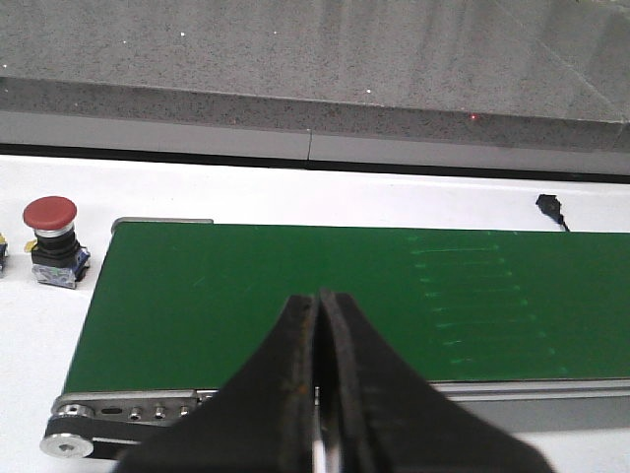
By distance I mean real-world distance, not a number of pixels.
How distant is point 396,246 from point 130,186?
308mm

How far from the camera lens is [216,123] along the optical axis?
0.551m

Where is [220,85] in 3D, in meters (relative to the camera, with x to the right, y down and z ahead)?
(-0.106, -0.144, 0.538)

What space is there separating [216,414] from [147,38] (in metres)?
0.626

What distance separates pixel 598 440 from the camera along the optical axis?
0.371m

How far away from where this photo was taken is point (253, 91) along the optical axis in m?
0.537

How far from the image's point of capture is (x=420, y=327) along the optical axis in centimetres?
34.9

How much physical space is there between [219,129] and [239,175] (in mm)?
59

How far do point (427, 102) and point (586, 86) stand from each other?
10.03 inches

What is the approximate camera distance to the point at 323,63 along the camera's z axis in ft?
2.016

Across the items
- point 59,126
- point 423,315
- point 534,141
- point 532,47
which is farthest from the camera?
point 532,47

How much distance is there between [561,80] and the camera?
0.664m

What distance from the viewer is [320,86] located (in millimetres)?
566

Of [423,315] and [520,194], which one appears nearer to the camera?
[423,315]

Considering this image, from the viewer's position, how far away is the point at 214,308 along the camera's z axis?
0.341 meters

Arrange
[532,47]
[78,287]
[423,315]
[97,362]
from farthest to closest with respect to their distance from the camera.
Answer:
[532,47] > [78,287] > [423,315] > [97,362]

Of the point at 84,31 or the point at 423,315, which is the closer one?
the point at 423,315

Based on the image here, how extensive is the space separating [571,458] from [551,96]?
43.5 cm

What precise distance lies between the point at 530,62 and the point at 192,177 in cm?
50.4

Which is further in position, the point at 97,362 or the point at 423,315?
the point at 423,315

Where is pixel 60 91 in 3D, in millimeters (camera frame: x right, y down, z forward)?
(-269, -130, 513)

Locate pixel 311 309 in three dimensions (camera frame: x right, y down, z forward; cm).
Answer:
(-0.1, 2.1, 10.8)

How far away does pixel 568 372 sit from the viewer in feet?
1.095
